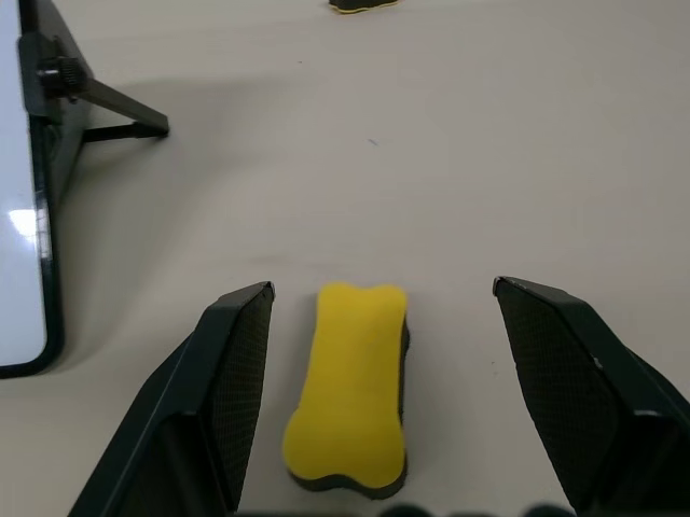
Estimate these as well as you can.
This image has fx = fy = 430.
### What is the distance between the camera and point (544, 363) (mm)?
About 79 mm

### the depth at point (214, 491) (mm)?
About 65 mm

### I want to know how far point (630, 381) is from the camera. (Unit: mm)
About 61 mm

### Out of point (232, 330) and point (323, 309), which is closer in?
Point (232, 330)

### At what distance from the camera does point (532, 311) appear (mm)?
About 84 mm

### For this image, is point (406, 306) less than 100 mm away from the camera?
No

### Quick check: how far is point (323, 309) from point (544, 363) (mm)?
About 81 mm

